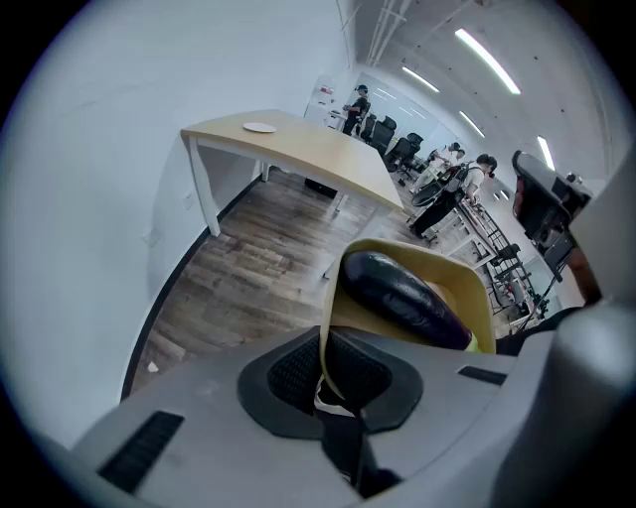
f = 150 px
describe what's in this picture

A gripper is holding a yellowish container with an eggplant in it, in a white-walled room with a light wood table, office chairs and several people in the background.

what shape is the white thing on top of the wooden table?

It's round and flat, like a plate.

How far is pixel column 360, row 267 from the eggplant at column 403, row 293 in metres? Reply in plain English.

0.040 m or so.

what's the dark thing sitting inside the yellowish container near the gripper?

It's a dark purple eggplant.

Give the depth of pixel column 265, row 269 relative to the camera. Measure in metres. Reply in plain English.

It's about 0.976 m away.

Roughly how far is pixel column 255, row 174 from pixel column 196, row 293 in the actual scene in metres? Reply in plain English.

I get 1.156 m.

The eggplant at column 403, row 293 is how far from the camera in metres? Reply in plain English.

The depth is 0.104 m.

